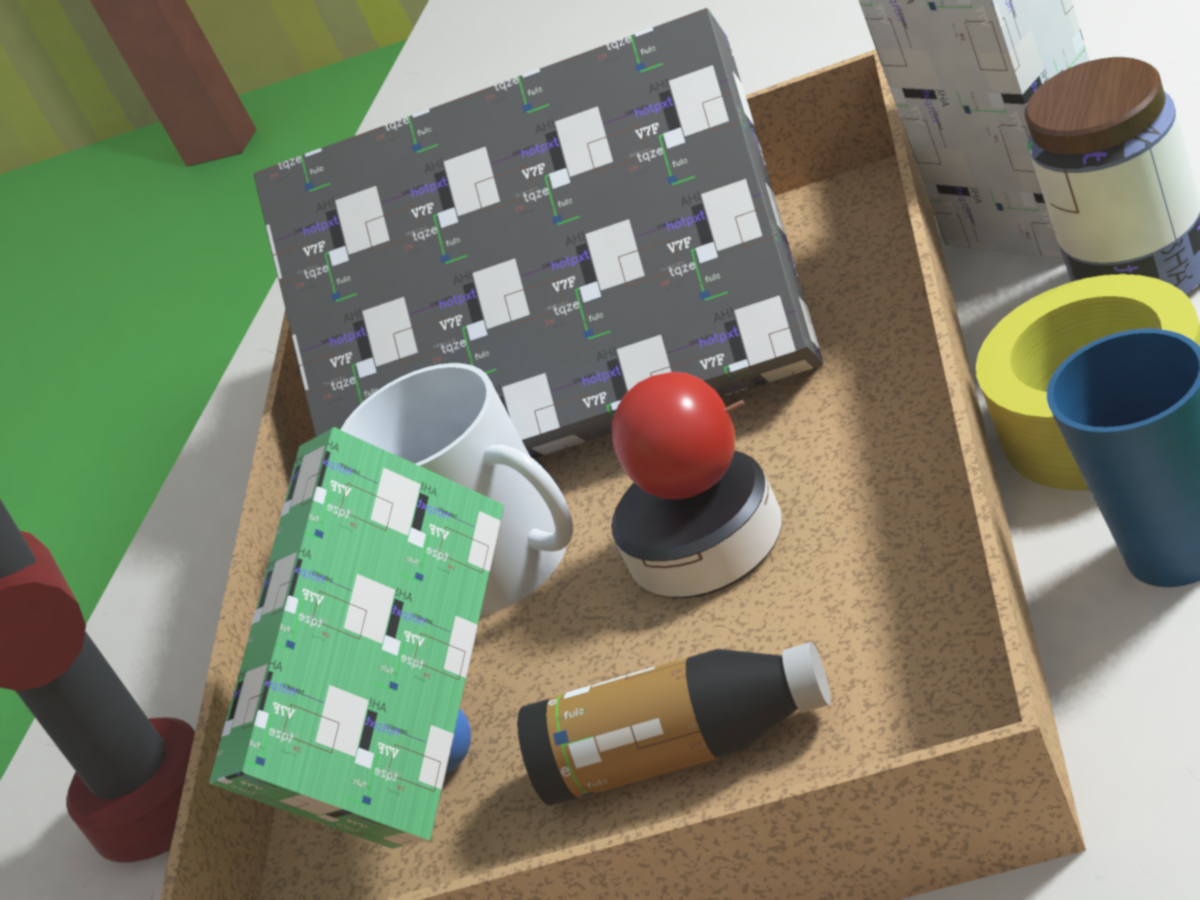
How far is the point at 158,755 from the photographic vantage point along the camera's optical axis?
113.3 centimetres

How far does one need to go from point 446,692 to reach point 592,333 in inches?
10.83

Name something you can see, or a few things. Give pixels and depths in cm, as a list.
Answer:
- bottle [664,718]: 100.1 cm

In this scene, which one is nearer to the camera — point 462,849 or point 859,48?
point 462,849

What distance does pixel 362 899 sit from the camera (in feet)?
3.435

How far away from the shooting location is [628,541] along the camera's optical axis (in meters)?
1.124

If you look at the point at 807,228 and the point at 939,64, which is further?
the point at 807,228

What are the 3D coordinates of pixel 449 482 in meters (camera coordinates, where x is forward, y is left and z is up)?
(1.057, 0.072, -0.016)

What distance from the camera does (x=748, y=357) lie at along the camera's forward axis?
1.198m

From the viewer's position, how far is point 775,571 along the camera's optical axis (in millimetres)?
1117

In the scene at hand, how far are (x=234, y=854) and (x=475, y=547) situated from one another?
189 mm

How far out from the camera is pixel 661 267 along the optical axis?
1.219m

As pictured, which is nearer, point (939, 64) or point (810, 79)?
point (939, 64)

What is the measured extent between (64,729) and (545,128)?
1.404 feet

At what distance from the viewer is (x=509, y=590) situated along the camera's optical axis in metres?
1.175

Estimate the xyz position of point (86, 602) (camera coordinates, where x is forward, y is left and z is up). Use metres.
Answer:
(2.835, 0.663, -0.197)

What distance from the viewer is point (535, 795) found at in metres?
1.057

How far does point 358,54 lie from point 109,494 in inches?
46.21
